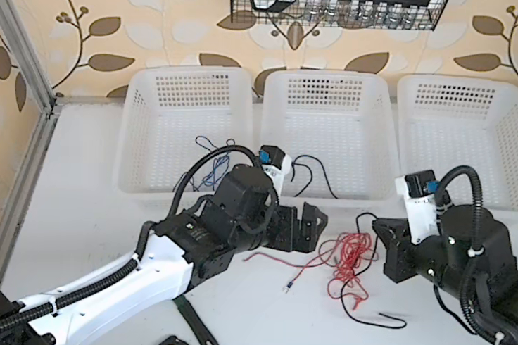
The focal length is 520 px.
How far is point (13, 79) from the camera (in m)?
1.136
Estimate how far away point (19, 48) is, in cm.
113.2
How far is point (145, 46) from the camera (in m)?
1.147
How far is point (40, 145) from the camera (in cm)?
120.5
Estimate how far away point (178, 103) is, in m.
1.193
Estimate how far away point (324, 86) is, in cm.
115.1
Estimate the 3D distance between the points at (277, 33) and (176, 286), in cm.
68.9
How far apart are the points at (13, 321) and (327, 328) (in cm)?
58.3
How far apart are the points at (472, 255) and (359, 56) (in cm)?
69.2
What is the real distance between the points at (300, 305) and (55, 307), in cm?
54.0
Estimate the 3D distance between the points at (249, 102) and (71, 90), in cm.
46.8
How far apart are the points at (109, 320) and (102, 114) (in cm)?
78.9
